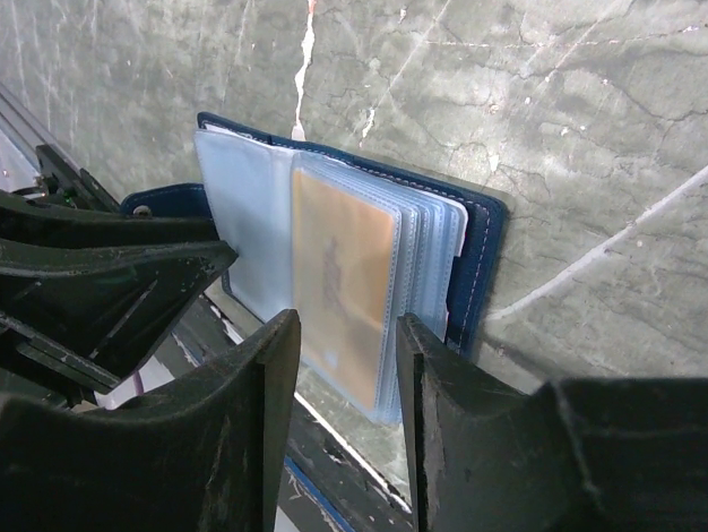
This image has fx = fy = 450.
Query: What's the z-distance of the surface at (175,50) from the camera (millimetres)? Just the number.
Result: 223
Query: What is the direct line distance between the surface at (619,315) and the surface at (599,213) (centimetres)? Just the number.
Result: 2.8
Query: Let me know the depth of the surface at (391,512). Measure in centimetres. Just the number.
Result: 22.0
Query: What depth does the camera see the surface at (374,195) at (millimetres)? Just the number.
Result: 140
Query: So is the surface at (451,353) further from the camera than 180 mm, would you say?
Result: no
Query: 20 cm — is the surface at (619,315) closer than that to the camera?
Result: yes
